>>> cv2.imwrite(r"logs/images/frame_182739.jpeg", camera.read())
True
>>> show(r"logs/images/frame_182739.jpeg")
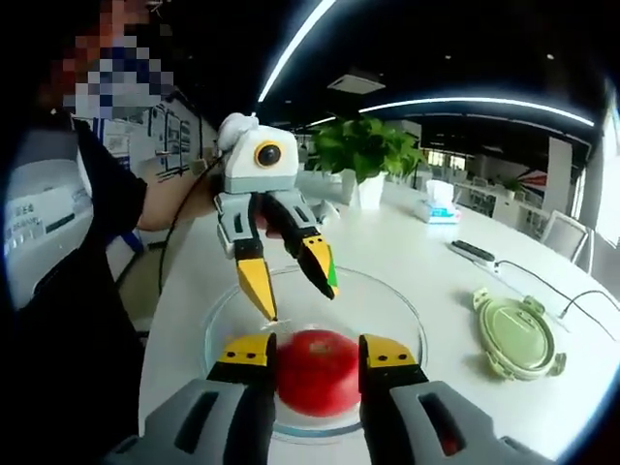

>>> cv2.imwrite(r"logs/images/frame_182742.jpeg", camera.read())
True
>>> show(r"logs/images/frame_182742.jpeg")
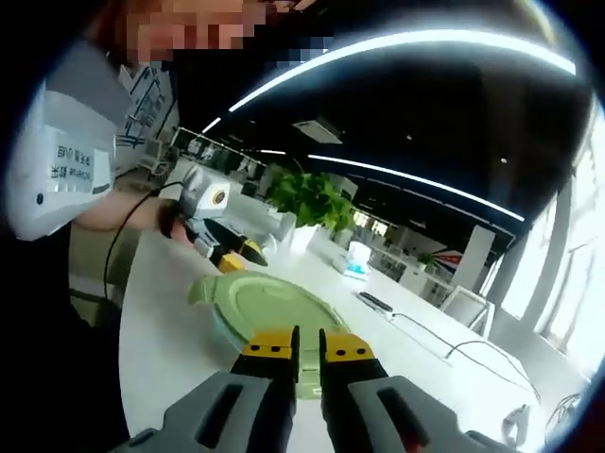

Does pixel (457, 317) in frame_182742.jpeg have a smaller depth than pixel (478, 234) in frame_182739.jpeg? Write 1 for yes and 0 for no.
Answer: 0
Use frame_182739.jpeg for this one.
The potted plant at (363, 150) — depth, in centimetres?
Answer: 54.3
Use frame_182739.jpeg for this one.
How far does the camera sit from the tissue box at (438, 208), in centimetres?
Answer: 55.5
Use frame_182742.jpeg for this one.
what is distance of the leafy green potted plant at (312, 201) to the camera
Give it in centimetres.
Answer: 70.3
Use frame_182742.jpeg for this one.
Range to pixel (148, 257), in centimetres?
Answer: 25.5
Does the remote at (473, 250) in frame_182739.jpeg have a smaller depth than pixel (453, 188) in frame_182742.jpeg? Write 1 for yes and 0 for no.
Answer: 1
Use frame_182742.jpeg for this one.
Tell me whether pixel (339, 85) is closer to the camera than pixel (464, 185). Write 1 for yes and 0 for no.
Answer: 1
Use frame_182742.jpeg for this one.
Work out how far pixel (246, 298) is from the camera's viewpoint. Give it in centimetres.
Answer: 20.2
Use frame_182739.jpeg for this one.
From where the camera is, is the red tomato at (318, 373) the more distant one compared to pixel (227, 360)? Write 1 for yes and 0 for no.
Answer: 1
